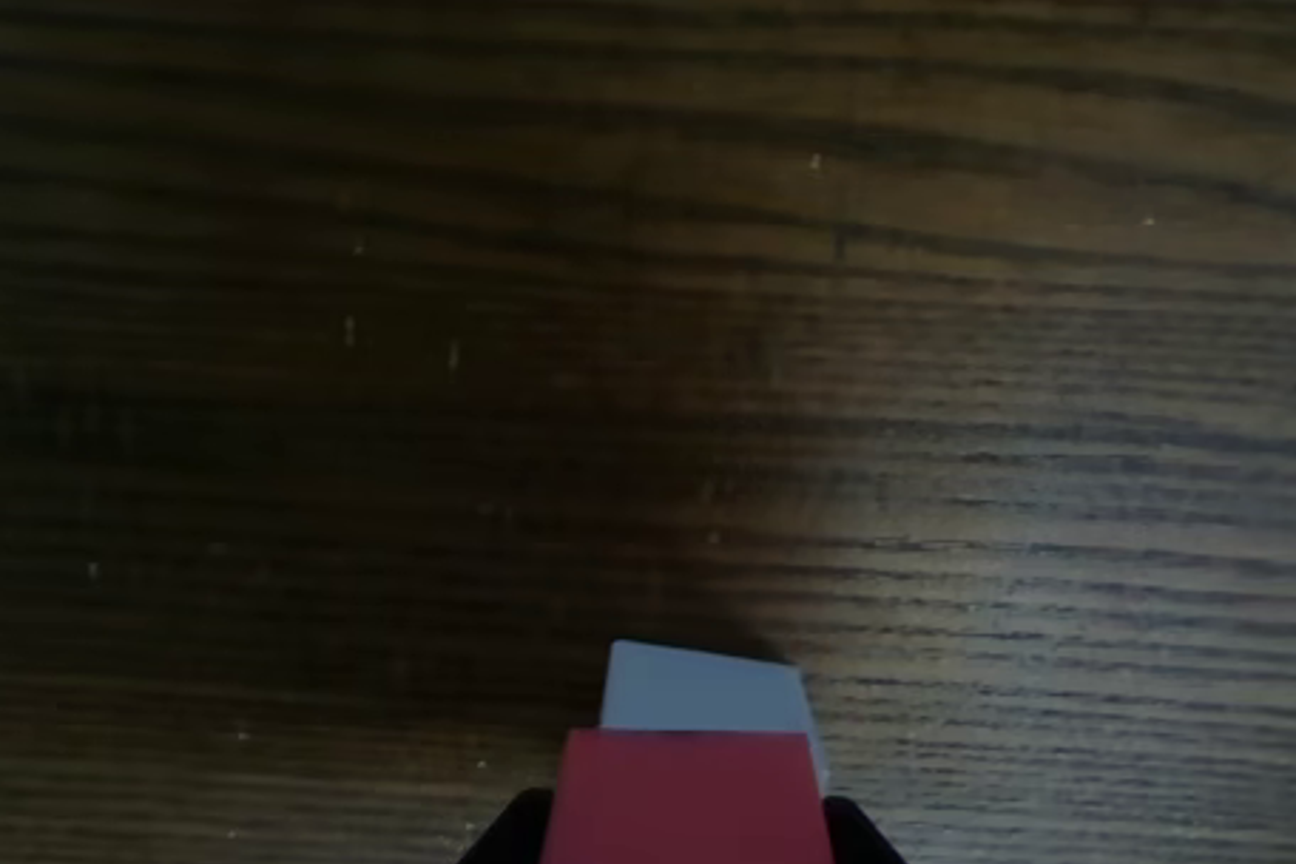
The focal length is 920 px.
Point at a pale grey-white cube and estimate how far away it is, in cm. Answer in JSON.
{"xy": [709, 689], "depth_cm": 12.0}
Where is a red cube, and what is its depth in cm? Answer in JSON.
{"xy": [686, 848], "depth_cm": 8.2}
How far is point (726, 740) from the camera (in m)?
0.097
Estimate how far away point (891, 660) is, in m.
0.127
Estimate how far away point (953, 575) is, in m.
0.124
